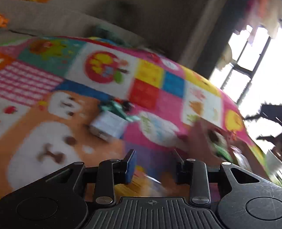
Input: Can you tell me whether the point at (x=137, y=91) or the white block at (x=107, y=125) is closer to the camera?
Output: the white block at (x=107, y=125)
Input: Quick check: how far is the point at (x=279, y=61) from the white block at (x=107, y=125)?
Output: roughly 2.891 m
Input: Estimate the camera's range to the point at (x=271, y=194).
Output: roughly 0.051 m
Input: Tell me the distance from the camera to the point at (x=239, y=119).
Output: roughly 0.675 m
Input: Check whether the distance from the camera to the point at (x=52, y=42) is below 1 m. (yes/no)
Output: yes
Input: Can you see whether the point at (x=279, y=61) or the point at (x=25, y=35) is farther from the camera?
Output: the point at (x=279, y=61)
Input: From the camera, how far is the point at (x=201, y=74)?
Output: roughly 1.169 m
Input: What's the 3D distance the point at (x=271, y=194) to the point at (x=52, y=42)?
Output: roughly 0.621 m
